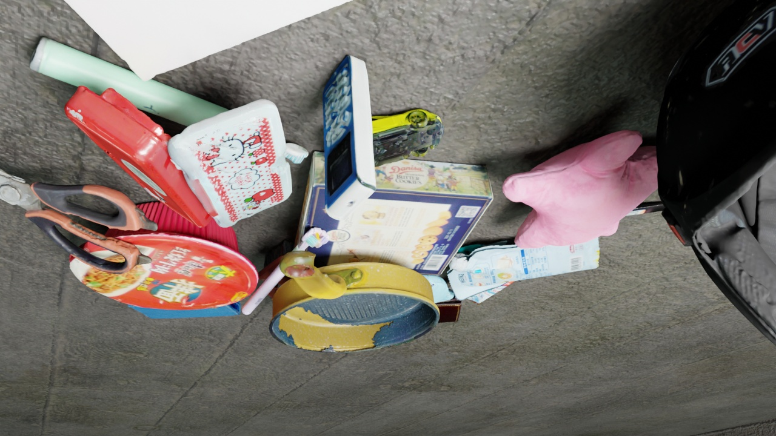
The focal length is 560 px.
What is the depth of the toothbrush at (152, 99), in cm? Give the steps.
Edge pixels: (34, 52), (306, 157)
Physical size across the view ≈ 23.9 cm
Size in the image = √((306 - 34)² + (157 - 52)²) = 292 px
Depth = focal length · physical size / size in the image = 560 · 23.9 / 292 = 45.8 cm
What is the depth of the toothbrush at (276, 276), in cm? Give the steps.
Edge pixels: (241, 310), (325, 231)
Physical size across the view ≈ 12.9 cm
Size in the image = √((325 - 241)² + (310 - 231)²) = 115 px
Depth = focal length · physical size / size in the image = 560 · 12.9 / 115 = 62.8 cm
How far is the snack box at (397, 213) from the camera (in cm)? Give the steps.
Edge pixels: (306, 190), (490, 205)
Physical size across the view ≈ 20.2 cm
Size in the image = √((490 - 306)² + (205 - 190)²) = 185 px
Depth = focal length · physical size / size in the image = 560 · 20.2 / 185 = 61.1 cm
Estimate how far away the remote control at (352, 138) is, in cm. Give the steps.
Edge pixels: (346, 55), (351, 211)
Physical size across the view ≈ 11.7 cm
Size in the image = √((351 - 346)² + (211 - 55)²) = 156 px
Depth = focal length · physical size / size in the image = 560 · 11.7 / 156 = 42.0 cm
